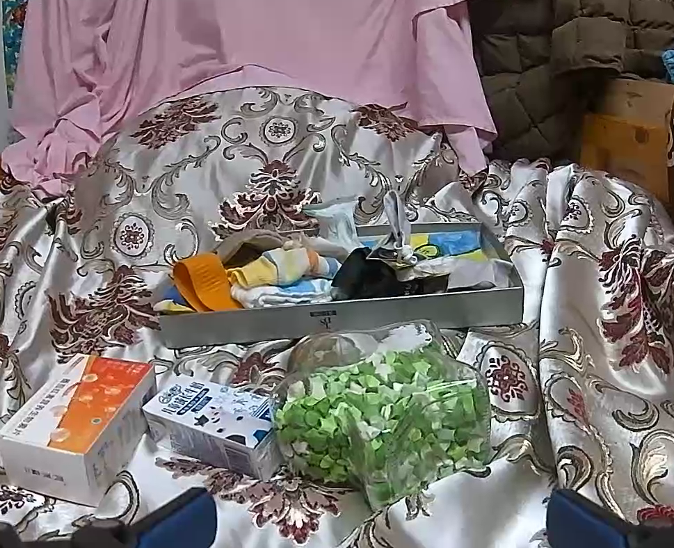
what depth is pixel <392, 273> at
Looks like 51.8 cm.
what depth is pixel <364, 53> at
Looks like 114.9 cm.
what depth is pixel <576, 414> at
Looks like 29.0 cm.
what depth is pixel <341, 44> at
Looks like 114.4 cm.
what depth is pixel <39, 455> at
Looks like 28.4 cm.
what depth is pixel <522, 135> at
Looks like 86.5 cm.
